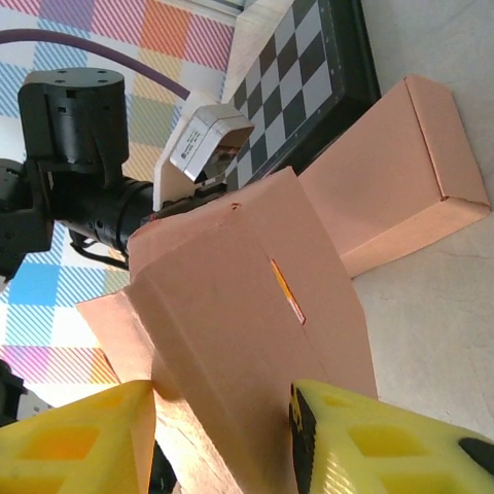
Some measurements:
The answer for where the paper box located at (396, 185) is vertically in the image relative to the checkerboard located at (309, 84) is down.
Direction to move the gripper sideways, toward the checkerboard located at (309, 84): right.
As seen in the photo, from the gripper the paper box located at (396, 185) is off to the right.
